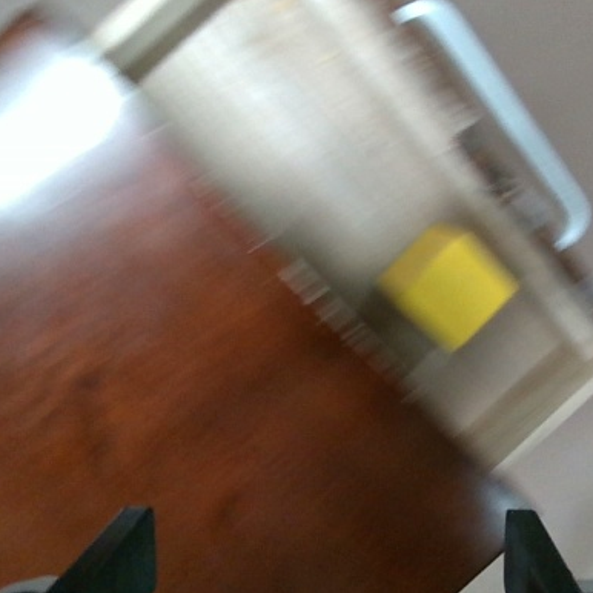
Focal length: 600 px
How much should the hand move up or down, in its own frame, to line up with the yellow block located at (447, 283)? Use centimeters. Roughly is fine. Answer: 6 cm up
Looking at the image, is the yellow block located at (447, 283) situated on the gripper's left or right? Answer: right
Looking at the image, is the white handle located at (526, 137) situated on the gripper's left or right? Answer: right
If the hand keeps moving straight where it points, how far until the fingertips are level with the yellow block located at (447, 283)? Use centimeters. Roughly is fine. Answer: 17 cm
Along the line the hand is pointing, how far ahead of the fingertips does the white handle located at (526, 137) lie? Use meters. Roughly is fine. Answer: 0.33 m
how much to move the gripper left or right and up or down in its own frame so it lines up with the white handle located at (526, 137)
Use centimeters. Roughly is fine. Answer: 14 cm right, 16 cm up
